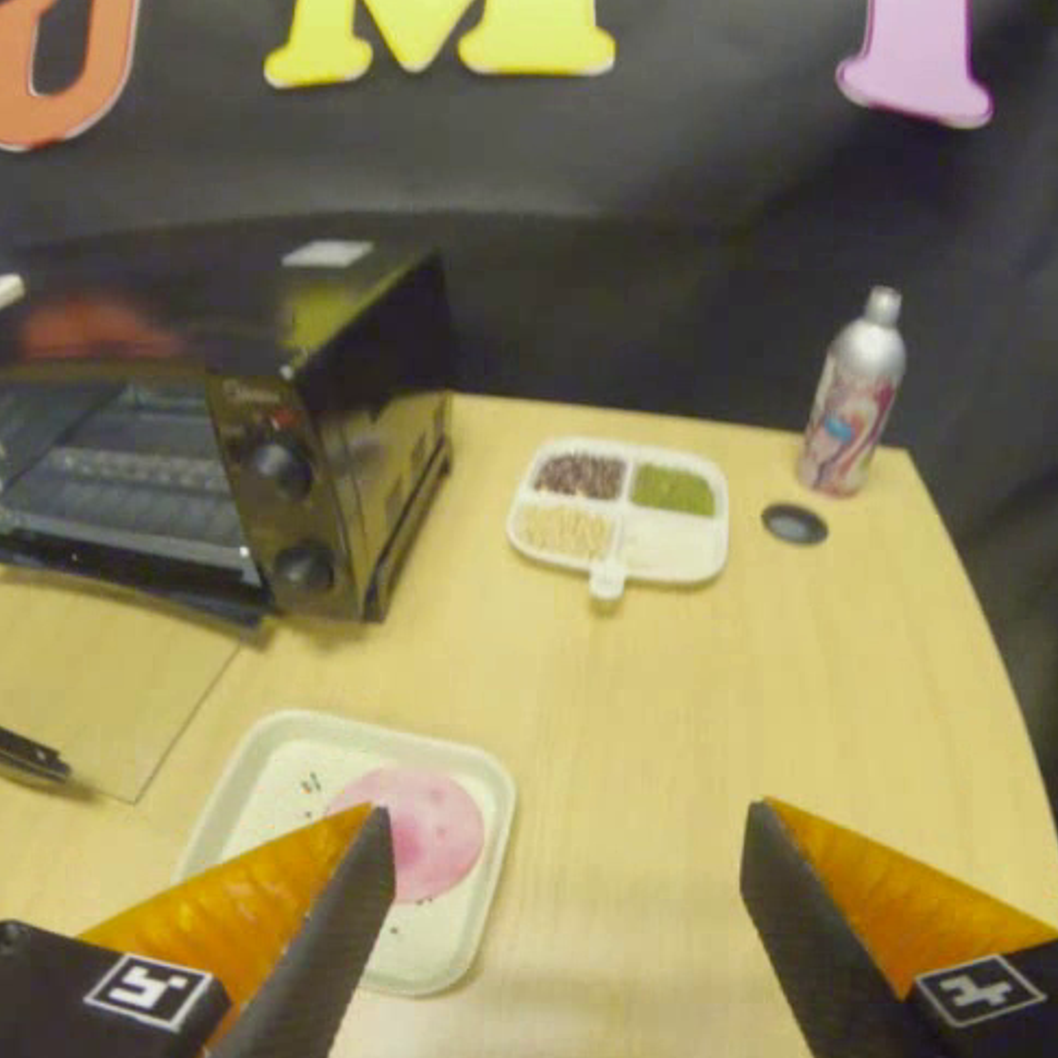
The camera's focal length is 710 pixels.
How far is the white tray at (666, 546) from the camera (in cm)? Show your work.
Real size ~ 16.0 cm
Opposite edges: (511, 503), (726, 539)
Apparent size = sqrt((726 - 511)**2 + (539 - 503)**2) = 218 px
Depth = focal length * real size / apparent size = 710 * 16.0 / 218 = 52.1 cm
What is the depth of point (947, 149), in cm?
48.5
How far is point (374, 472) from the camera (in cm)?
39.0
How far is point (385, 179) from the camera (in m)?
0.583
